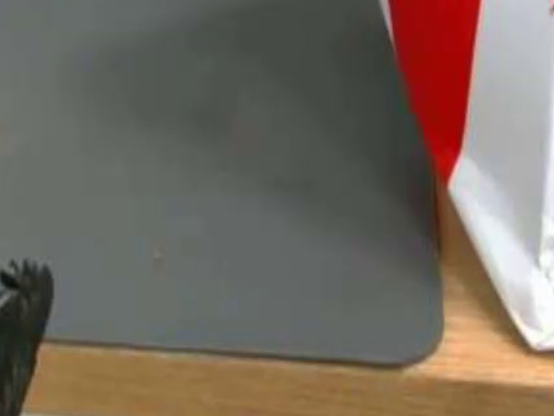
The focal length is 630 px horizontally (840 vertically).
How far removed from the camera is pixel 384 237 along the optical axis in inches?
10.03

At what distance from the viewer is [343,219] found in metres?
0.27

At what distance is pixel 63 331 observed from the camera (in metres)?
0.22

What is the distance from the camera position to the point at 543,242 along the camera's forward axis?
18.9 centimetres

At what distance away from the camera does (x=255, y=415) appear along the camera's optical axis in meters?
0.22

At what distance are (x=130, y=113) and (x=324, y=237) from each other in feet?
0.49

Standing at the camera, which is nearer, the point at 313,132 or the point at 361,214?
the point at 361,214

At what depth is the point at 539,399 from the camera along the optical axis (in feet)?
0.66

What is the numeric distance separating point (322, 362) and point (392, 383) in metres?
0.02

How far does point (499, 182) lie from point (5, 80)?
323 mm

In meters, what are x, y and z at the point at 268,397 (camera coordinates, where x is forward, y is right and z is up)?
(0.217, -0.003, -0.050)

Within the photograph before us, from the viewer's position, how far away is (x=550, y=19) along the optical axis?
0.17 metres

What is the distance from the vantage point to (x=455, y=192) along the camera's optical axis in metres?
0.22

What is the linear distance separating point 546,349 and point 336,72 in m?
0.20

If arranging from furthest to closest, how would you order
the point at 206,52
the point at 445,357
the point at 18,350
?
1. the point at 206,52
2. the point at 445,357
3. the point at 18,350

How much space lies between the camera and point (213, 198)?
11.11 inches

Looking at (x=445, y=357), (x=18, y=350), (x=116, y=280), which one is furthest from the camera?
(x=116, y=280)

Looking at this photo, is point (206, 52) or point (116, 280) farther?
point (206, 52)

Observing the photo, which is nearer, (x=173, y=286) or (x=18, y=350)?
(x=18, y=350)

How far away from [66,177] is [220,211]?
85mm

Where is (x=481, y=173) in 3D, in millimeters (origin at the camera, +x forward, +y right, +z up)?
(208, 67, 8)

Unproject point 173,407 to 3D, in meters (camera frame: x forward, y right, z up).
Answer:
(0.226, -0.039, -0.056)
